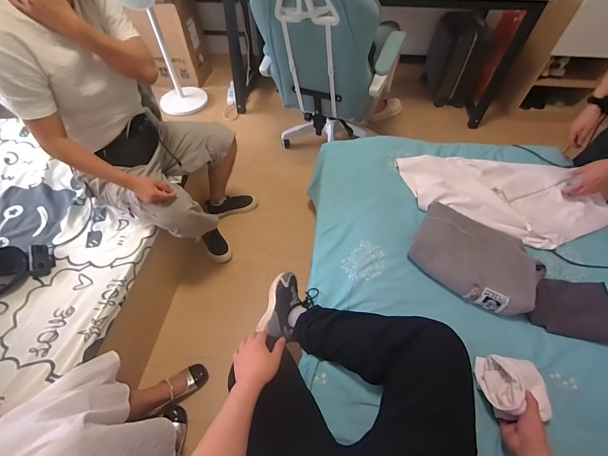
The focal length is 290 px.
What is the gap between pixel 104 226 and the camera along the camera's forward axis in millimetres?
1093

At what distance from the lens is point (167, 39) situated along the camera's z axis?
2276 mm

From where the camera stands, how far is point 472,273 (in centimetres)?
86.5

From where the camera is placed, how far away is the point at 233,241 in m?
1.491

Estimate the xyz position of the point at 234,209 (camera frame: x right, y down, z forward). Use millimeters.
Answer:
(-388, -105, 1646)

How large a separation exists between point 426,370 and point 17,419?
2.933 feet

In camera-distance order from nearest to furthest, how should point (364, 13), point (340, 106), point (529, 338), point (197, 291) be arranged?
point (529, 338) → point (364, 13) → point (197, 291) → point (340, 106)

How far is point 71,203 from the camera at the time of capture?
1157mm

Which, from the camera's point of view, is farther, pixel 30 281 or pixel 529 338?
pixel 30 281

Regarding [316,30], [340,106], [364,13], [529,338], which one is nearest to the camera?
[529,338]

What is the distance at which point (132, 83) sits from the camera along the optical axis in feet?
3.368

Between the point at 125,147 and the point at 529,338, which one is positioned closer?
the point at 529,338

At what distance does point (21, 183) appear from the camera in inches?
49.09

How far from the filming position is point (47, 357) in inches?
32.20

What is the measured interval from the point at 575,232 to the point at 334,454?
118.8 centimetres

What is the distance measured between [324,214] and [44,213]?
1082mm

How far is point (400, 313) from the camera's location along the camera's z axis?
0.861m

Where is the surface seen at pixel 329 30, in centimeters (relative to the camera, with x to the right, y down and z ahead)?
(10.2, -78.6, 117.2)

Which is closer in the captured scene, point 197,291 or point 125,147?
point 125,147

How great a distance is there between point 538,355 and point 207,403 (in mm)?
1077

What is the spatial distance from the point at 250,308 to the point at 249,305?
1.6cm

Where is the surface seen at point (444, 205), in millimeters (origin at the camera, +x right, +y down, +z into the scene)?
(505, -83, 1065)

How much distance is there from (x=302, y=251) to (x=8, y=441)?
1.033 m
